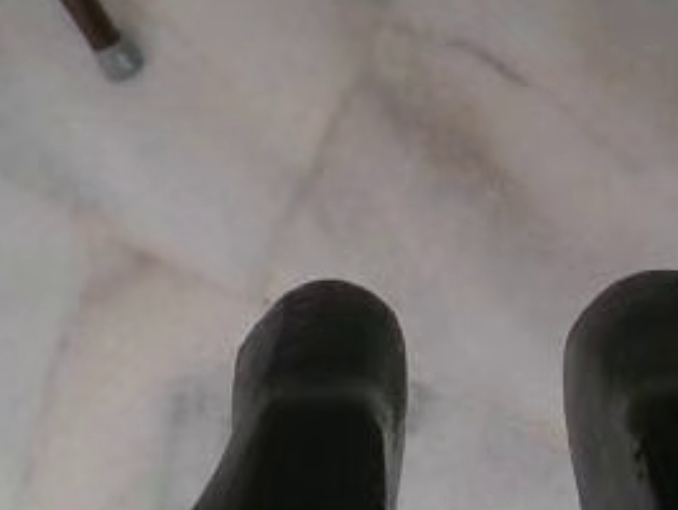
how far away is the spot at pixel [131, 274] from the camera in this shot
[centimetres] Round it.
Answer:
That's 68 centimetres.
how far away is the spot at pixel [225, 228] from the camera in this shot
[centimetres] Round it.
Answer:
Looks like 66 centimetres.
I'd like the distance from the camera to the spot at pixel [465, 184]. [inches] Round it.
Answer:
Looks like 24 inches.
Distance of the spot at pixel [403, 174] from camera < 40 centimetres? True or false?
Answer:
False
